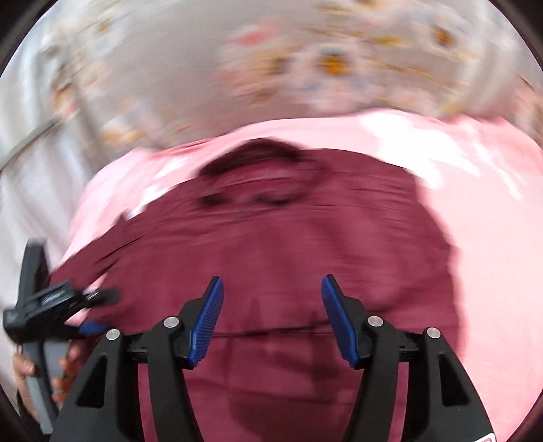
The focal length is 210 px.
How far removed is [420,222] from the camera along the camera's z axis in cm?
20.1

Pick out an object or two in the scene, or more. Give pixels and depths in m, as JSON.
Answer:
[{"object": "maroon jacket", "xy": [271, 339], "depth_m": 0.166}]

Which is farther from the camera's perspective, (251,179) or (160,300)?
(251,179)

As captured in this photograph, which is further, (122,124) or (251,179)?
(122,124)

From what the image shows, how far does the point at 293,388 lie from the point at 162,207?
1.373ft

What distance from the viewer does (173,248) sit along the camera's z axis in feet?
1.003

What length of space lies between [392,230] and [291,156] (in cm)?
21.5

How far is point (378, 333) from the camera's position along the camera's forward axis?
65mm

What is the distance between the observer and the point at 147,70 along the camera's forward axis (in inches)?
14.76

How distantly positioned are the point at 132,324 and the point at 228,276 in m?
0.153

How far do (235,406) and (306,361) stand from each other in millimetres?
71

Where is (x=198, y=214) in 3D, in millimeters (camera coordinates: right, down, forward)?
(-132, -25, 355)

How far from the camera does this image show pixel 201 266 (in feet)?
0.864

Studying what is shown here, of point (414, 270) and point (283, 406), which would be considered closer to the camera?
point (283, 406)

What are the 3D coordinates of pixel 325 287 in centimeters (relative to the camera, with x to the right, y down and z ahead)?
(2.8, 3.2, 10.7)

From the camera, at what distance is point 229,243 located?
0.925ft

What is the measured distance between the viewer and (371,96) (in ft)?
1.351

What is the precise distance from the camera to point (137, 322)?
212mm
